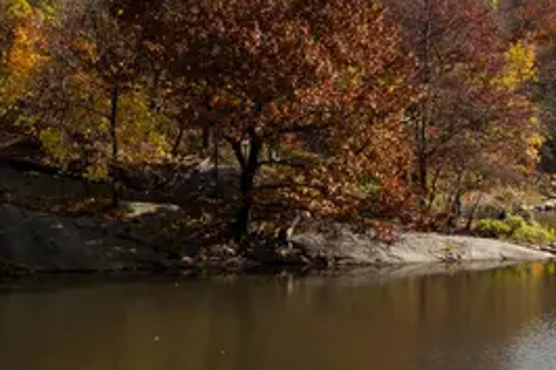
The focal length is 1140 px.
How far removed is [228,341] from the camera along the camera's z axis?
17.0m

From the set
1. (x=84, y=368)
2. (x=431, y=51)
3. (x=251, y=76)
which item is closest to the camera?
(x=84, y=368)

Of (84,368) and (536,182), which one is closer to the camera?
(84,368)

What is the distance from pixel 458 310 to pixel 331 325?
2.75m

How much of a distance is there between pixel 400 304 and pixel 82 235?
22.3 ft

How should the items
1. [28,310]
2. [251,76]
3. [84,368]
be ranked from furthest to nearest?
1. [251,76]
2. [28,310]
3. [84,368]

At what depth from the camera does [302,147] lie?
83.1 feet

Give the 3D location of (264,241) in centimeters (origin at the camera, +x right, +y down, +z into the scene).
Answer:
(-30, 119, 2442)

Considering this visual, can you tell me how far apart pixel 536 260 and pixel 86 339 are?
12.9m

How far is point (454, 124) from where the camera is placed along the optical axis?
2764 centimetres

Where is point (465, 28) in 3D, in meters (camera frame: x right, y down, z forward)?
(4.54, -3.82, 27.91)

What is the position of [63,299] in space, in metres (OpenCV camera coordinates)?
(-3.75, 2.01, 19.90)

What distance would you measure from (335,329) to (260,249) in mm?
6473

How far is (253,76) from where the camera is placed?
74.9 feet

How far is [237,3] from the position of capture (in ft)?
76.1

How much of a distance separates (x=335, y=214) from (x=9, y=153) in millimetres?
7779

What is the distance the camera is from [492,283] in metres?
23.0

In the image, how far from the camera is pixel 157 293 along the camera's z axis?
20780 millimetres

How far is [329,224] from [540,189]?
36.5 feet

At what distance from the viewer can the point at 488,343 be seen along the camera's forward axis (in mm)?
17055

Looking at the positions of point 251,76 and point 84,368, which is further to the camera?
point 251,76

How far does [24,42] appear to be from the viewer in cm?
2644
